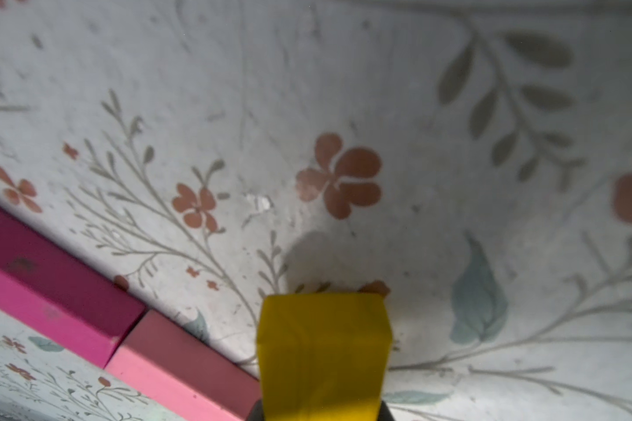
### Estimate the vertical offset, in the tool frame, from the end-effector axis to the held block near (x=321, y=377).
Up 0.033 meters.

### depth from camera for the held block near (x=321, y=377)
0.067 meters.

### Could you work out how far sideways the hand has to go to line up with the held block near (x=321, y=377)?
Left 0.001 meters.

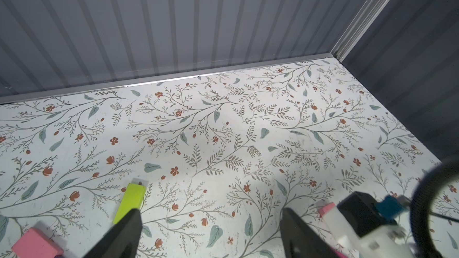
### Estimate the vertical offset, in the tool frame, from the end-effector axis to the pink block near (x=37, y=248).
Down 0.178 meters.

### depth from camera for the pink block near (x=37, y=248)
0.246 meters.

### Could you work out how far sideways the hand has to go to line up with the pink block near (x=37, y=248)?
Left 0.243 meters.

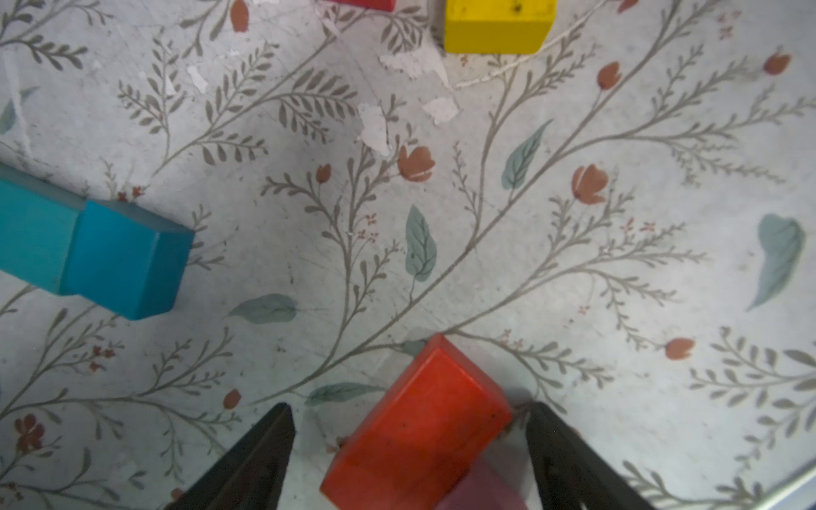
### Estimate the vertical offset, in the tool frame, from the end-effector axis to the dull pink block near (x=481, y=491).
Down 0.012 meters.

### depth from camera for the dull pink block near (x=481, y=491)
0.087 meters.

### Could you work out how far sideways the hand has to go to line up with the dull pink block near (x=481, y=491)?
Right 0.023 meters.

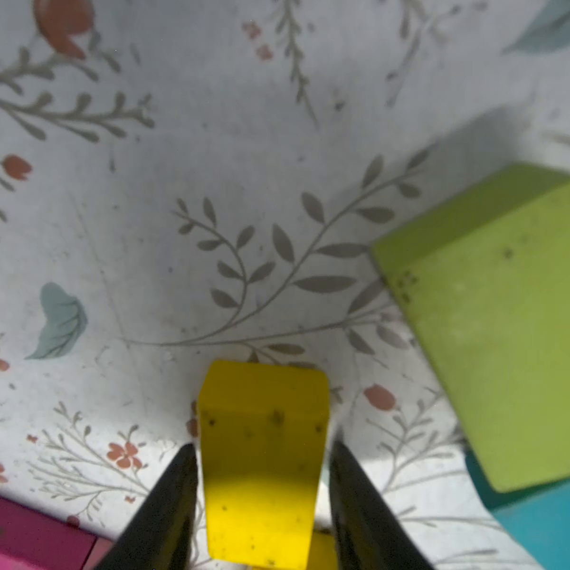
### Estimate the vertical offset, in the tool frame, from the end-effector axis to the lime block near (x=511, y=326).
Up 0.056 meters.

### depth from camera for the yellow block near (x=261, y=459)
0.076 meters.

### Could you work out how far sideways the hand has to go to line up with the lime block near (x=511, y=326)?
Right 0.042 meters.

